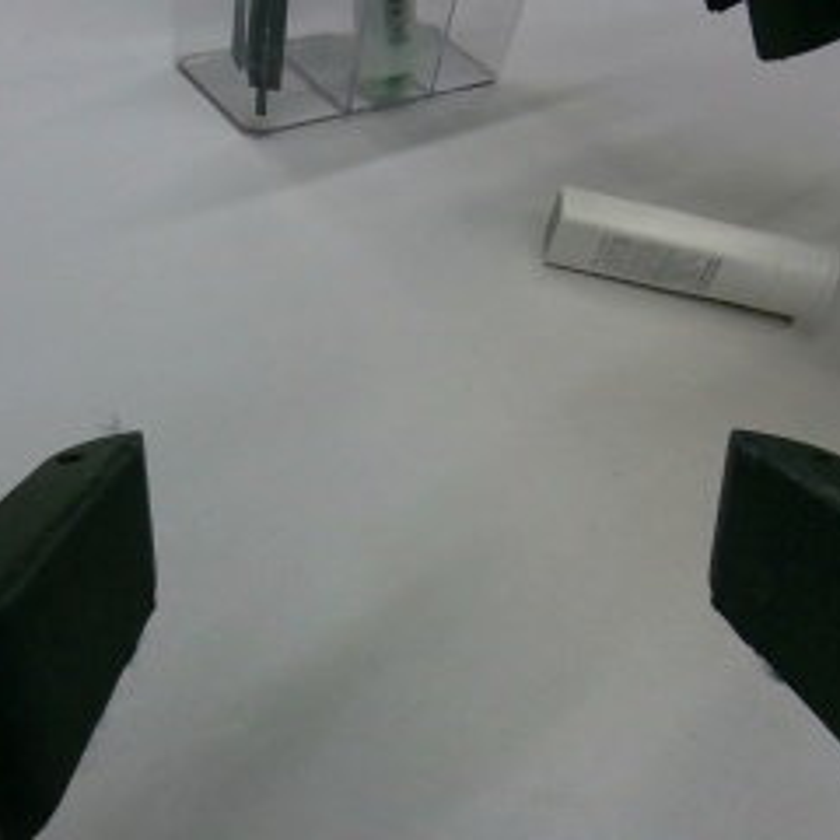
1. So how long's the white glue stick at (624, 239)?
About 9.1 cm
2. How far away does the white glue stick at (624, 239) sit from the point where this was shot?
About 23.7 cm
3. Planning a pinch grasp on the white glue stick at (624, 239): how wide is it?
About 2.3 cm
